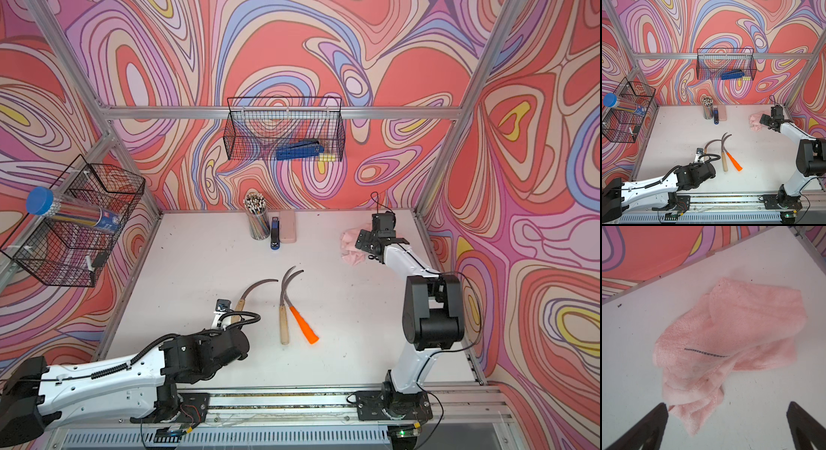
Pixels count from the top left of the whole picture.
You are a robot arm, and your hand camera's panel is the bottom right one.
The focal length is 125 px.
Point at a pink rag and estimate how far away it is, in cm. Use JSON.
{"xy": [729, 327], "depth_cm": 14.7}
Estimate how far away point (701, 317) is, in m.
0.21
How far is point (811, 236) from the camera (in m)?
0.30
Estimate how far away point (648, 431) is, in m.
0.07
